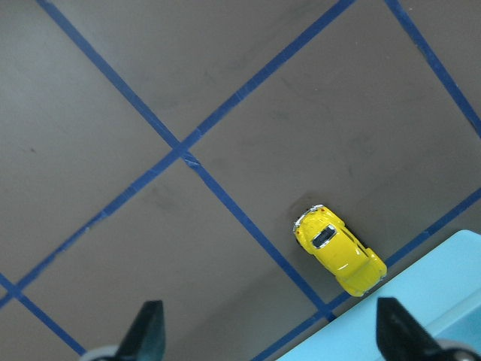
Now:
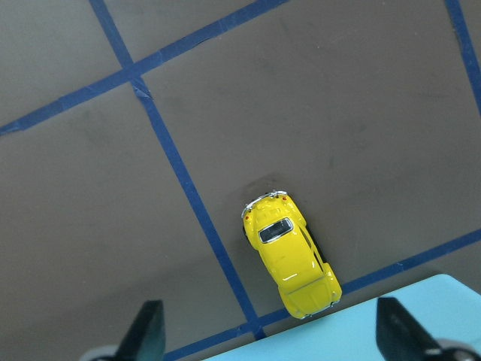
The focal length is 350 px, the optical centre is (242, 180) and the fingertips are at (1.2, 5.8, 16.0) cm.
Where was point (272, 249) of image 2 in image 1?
[325, 251]
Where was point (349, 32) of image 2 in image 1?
[336, 72]
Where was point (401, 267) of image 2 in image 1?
[427, 234]
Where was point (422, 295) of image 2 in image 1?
[449, 252]
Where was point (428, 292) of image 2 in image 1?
[454, 249]
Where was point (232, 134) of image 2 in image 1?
[268, 173]
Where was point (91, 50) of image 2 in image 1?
[145, 143]
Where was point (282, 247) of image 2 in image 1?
[333, 247]
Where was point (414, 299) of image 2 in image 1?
[444, 257]
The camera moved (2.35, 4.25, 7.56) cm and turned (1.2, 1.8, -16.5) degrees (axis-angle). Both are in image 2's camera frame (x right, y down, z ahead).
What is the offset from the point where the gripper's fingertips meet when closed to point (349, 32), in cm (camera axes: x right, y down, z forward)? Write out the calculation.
Same point in image 1: (336, 72)
Lens distortion: small
Corrected for the turn = (336, 72) rotated by (-1.2, -1.8, 16.5) degrees = (349, 110)
Parallax in y = 110 − 32 = 78 px
Pixels from centre = 110 − 180 = -70 px
Depth = (focal length × move down − pixels from centre × move ahead) / parallax = (350 × 4.25 − (-70) × 7.56) / 78 = (1487.5 − (-529.2)) / 78 = 2016.7 / 78 = 25.9 cm
Right of the camera = (x − centre x) × depth / focal length = (349 − 242) × 25.9 / 350 = 7.9 cm
Down from the camera = (y − centre y) × depth / focal length = (32 − 180) × 25.9 / 350 = -11.0 cm
Offset = (right, down, depth) − fingertips = (7.9, -11.0, 25.9) − (1.2, 5.8, 16.0) = (6.7, -16.8, 9.9) cm
Would the fingertips close on that exact spot? no
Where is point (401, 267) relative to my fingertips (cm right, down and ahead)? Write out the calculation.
Same point in image 1: (427, 234)
Lens distortion: small
Corrected for the turn = (427, 234) rotated by (-1.2, -1.8, 16.5) degrees = (391, 289)
Parallax in y = 289 − 267 = 22 px
Pixels from centre = 289 − 180 = 109 px
Depth = (focal length × move down − pixels from centre × move ahead) / parallax = (350 × 4.25 − 109 × 7.56) / 22 = (1487.5 − 824.04) / 22 = 663.46 / 22 = 30.2 cm
Right of the camera = (x − centre x) × depth / focal length = (401 − 242) × 30.2 / 350 = 13.7 cm
Down from the camera = (y − centre y) × depth / focal length = (267 − 180) × 30.2 / 350 = 7.5 cm
Offset = (right, down, depth) − fingertips = (13.7, 7.5, 30.2) − (1.2, 5.8, 16.0) = (12.5, 1.7, 14.2) cm
Would the fingertips close on that exact spot? no
